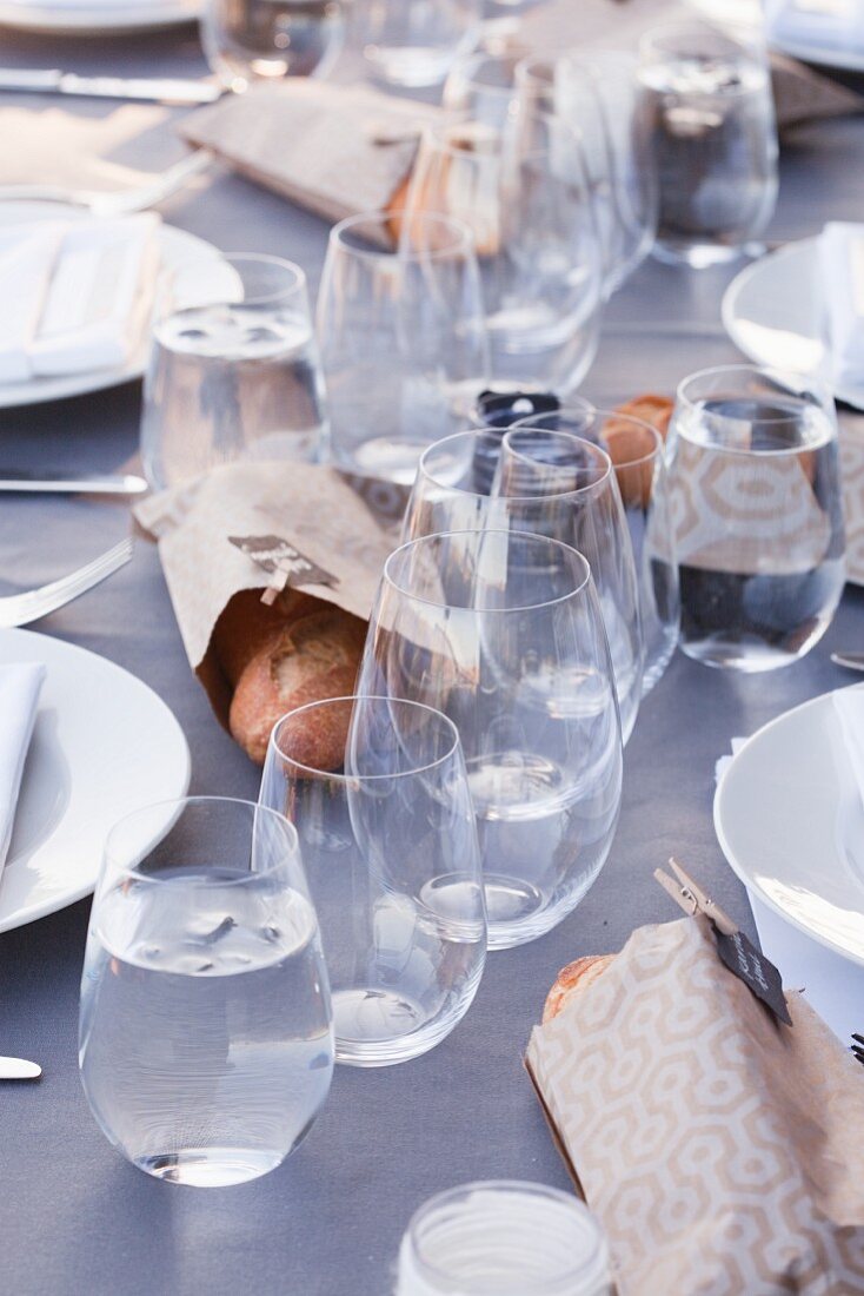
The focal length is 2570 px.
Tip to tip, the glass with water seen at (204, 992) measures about 4 in.
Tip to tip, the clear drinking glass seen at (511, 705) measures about 5 in.
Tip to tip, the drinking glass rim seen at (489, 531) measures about 3 in.
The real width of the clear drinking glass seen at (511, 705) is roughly 3 in.
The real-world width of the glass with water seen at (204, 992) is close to 3 in.
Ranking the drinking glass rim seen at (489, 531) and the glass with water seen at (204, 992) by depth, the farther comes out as the drinking glass rim.
